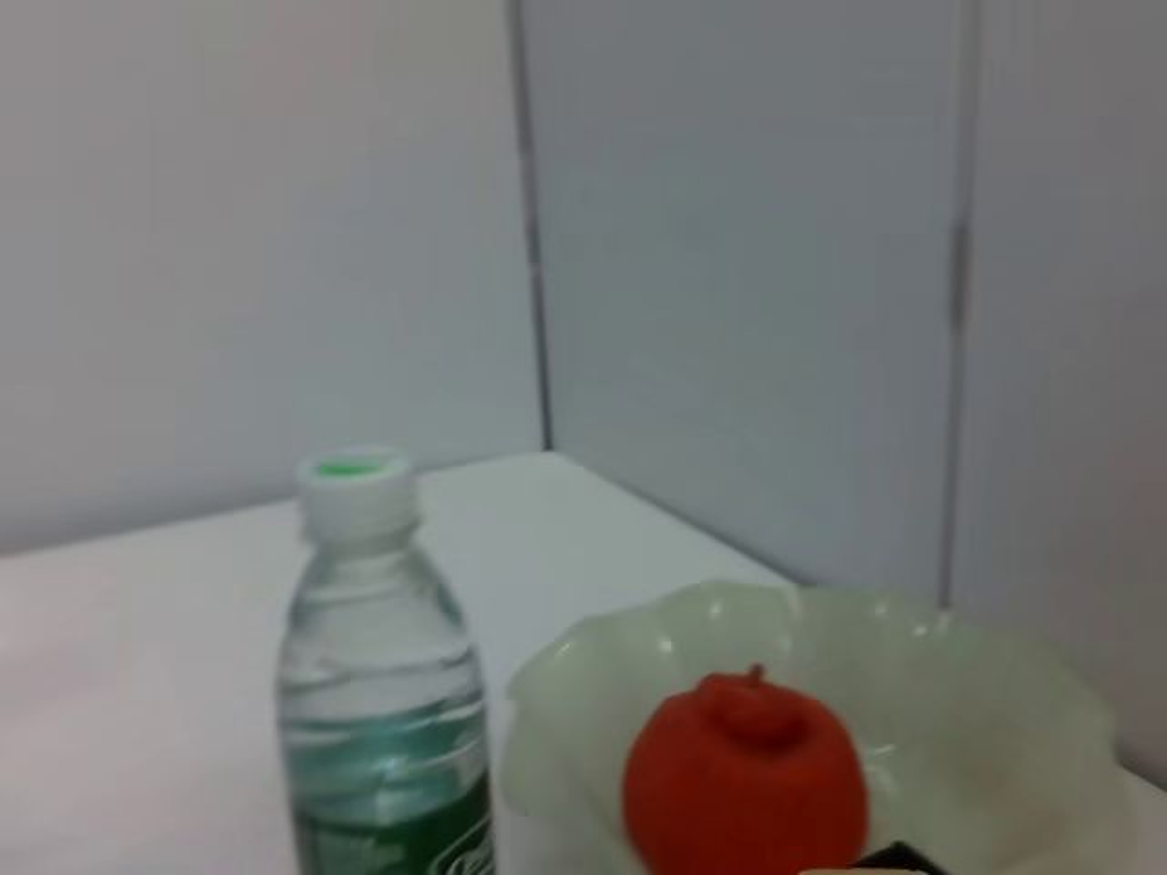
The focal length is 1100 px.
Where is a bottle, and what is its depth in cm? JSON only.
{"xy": [378, 731], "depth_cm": 30.0}
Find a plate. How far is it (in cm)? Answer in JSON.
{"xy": [994, 720], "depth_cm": 43.1}
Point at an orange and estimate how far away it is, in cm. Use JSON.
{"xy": [746, 775], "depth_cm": 37.5}
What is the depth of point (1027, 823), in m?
0.40
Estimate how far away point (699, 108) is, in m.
0.64
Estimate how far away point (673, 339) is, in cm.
70.5
